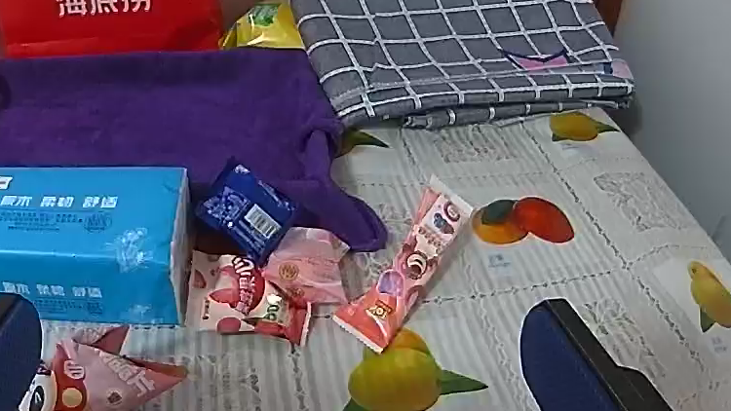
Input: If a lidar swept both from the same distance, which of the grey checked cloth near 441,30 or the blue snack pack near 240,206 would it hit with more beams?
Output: the grey checked cloth
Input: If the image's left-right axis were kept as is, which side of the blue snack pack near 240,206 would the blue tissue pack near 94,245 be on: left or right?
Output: left
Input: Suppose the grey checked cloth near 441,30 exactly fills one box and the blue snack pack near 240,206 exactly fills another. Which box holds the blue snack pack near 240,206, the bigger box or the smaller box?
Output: the smaller box
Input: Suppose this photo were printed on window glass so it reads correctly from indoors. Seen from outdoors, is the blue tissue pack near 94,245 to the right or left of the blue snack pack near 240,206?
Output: right
